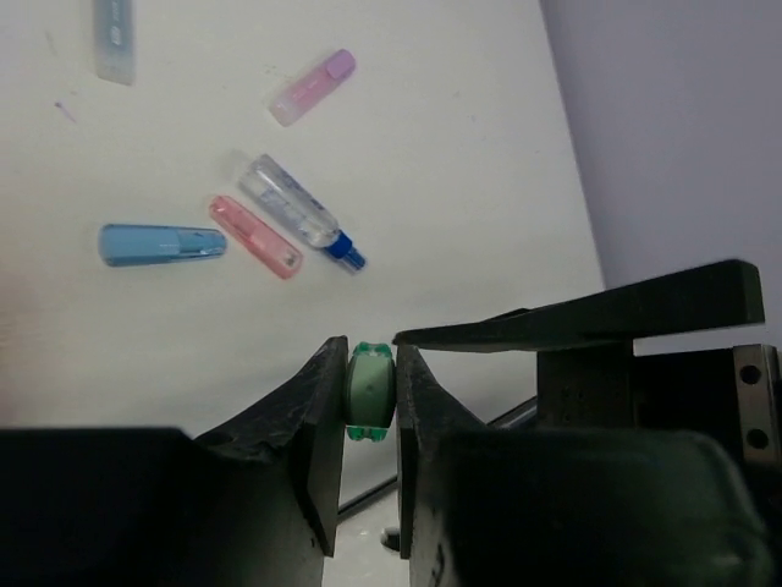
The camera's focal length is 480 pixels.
**Question:** Am I right that the light blue capsule is wider than 1.1 centimeters? Reply YES or NO.
**Answer:** YES.

**Question:** longest dimension the light blue capsule
Give it in cm.
**Answer:** Approx. 8.5 centimeters.

**Question:** Work out how far the light blue capsule is from the camera's viewpoint. Give it in cm.
**Answer:** Approx. 33.0 centimeters.

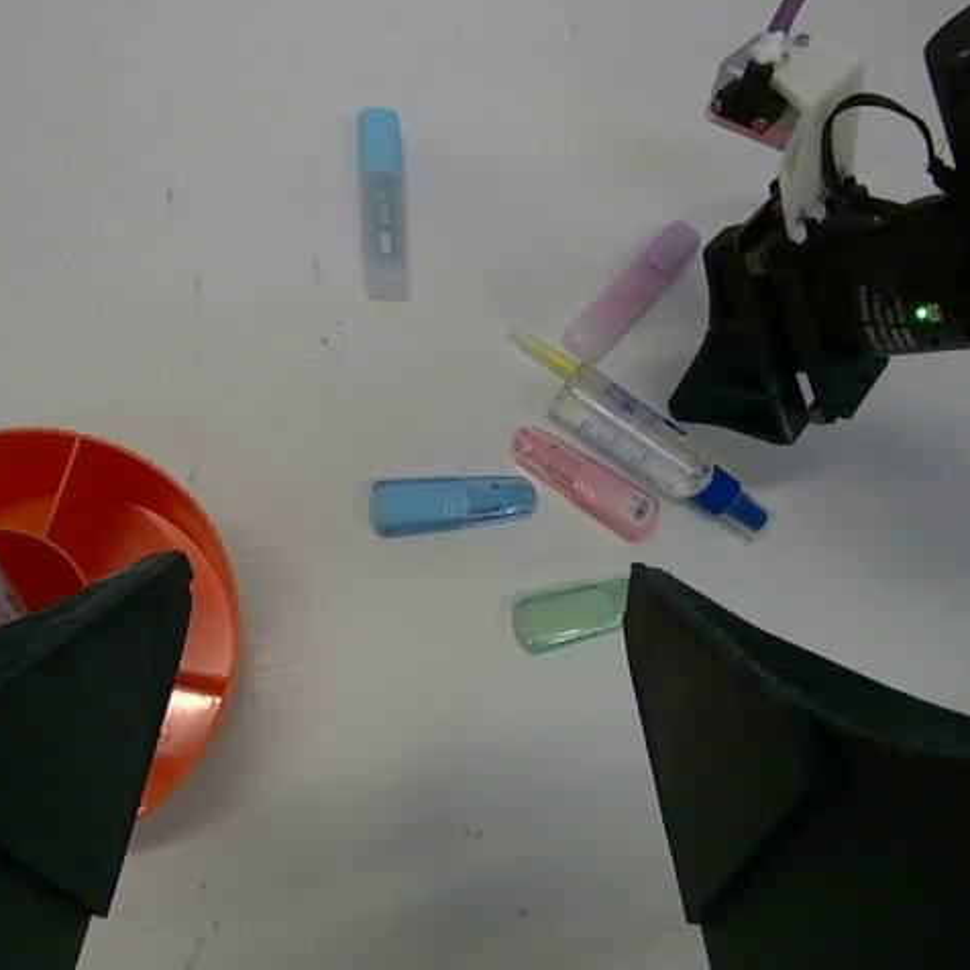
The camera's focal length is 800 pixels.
**Question:** Work out how far the light blue marker is from the camera's viewpoint. Give it in cm.
**Answer:** Approx. 44.2 centimeters.

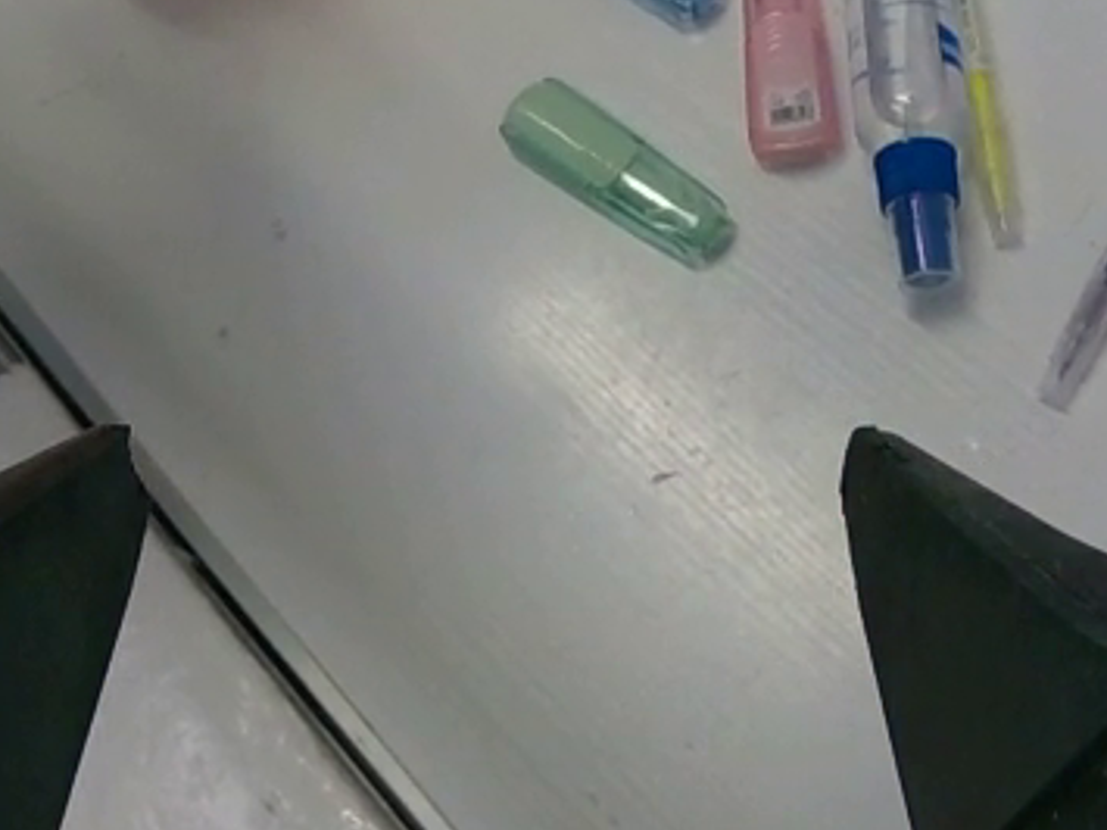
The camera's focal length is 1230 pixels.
**Question:** Work out how far the green capsule near column 618, row 166 is from the camera's viewpoint. Give it in cm.
**Answer:** Approx. 38.1 centimeters.

